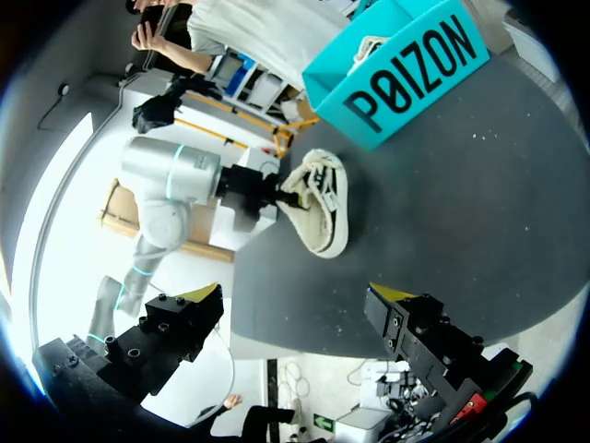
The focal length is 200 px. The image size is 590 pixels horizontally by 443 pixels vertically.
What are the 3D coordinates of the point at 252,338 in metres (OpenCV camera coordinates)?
(-0.144, 0.407, 0.563)

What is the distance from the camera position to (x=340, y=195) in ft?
1.132

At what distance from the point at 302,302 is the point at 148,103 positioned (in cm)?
186.2

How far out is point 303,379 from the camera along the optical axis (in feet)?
3.827

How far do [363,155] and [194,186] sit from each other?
0.345 m

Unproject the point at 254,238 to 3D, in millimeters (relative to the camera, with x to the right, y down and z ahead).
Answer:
(-157, 80, 764)

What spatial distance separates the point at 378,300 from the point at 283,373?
188.8cm

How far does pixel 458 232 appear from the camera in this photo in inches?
7.61

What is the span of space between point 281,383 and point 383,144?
6.488ft

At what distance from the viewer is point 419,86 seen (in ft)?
0.759

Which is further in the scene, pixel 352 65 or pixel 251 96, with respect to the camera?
pixel 251 96

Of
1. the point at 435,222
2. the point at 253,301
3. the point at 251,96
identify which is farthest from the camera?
the point at 251,96

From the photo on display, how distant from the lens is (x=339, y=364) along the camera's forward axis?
0.989m

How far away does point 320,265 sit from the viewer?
41.1cm

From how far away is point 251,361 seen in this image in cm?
138.8

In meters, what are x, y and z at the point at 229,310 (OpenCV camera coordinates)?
(-0.464, 0.654, 1.221)

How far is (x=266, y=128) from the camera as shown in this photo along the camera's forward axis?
89.52 inches

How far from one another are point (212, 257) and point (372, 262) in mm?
1507

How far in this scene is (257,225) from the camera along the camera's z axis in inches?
26.54

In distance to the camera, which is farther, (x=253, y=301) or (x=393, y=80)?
(x=253, y=301)

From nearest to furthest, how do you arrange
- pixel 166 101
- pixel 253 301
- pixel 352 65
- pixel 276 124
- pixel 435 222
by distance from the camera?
pixel 435 222 → pixel 352 65 → pixel 253 301 → pixel 166 101 → pixel 276 124

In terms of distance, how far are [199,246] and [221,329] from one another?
2.230 feet

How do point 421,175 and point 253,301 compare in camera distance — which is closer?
point 421,175
